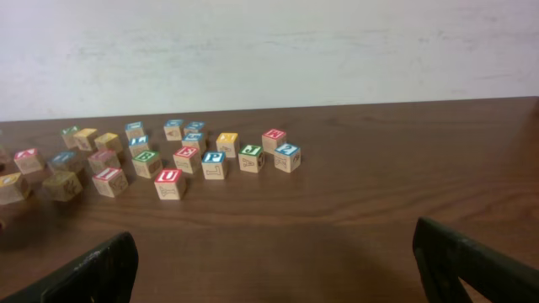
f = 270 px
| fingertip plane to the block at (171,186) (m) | 0.236 |
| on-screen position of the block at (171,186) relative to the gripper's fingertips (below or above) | above |
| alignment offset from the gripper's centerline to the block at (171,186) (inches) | left by 5.0 and down by 4.8 |
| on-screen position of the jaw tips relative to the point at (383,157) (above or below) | below |
